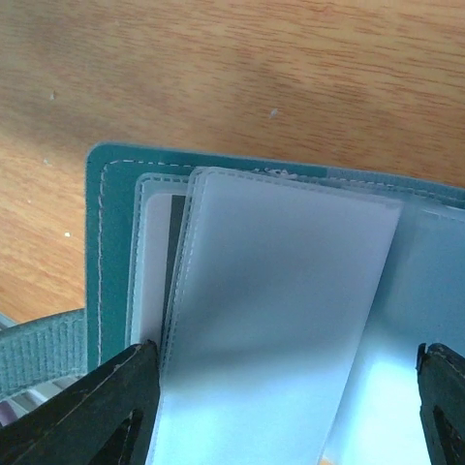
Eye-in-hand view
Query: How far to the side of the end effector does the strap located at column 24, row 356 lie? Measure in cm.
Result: Something like 5.9 cm left.
